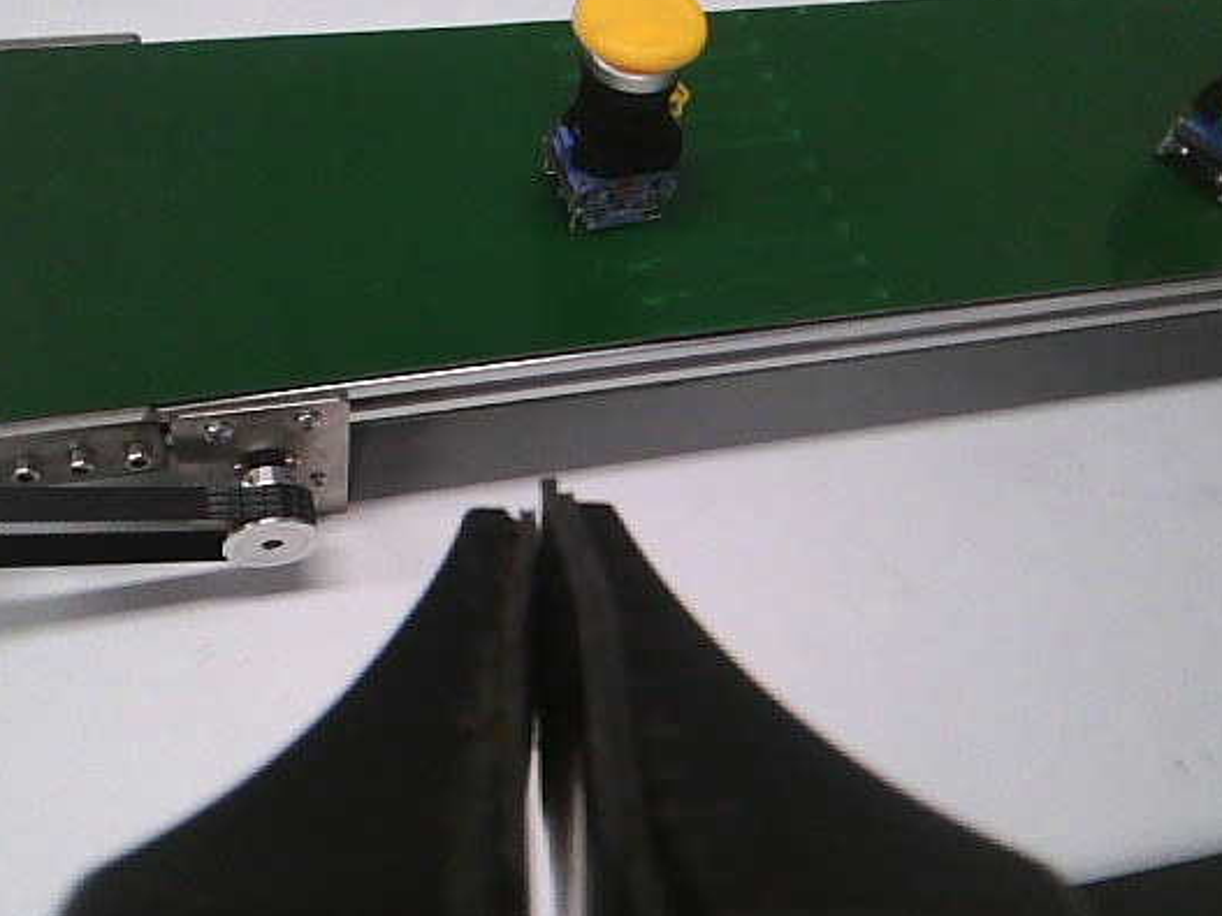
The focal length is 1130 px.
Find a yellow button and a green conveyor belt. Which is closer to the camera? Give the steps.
Yellow button: pixel (641, 24), depth: about 31.5 cm
Green conveyor belt: pixel (168, 221), depth: about 35.1 cm
Comparison: 31.5 < 35.1
Closer to the camera: yellow button
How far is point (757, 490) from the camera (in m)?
0.40
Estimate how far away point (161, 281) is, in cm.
33.7
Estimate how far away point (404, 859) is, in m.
0.06
